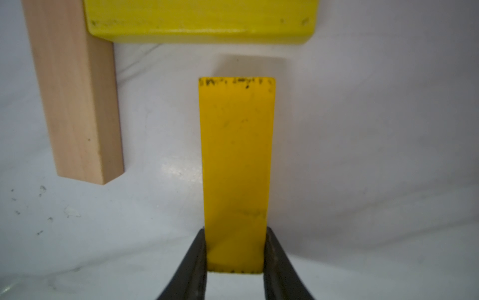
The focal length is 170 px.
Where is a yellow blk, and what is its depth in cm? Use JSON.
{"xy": [236, 160], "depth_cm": 7.0}
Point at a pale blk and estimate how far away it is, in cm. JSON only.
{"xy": [75, 99], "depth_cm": 7.7}
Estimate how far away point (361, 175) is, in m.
0.080
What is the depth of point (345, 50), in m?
0.068
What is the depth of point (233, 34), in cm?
6.3
